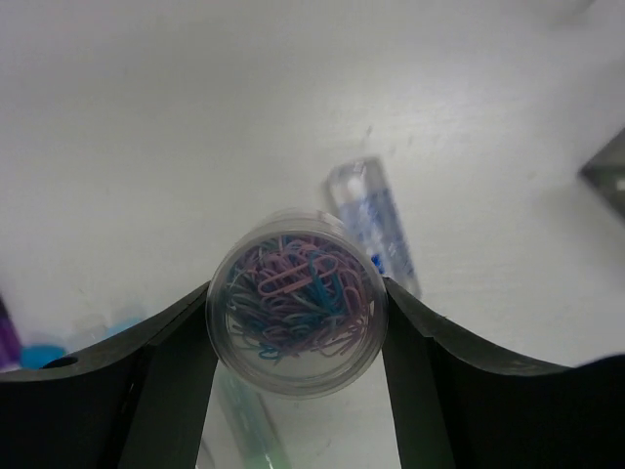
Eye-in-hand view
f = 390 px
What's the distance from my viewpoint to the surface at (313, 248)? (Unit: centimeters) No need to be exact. 13 centimeters
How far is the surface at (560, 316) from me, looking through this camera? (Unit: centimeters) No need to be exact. 24 centimeters
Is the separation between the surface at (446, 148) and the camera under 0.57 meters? Yes
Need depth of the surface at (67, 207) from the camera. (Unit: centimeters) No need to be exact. 25 centimeters
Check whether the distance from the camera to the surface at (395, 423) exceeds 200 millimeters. No
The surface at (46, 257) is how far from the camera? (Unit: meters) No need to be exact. 0.25 meters
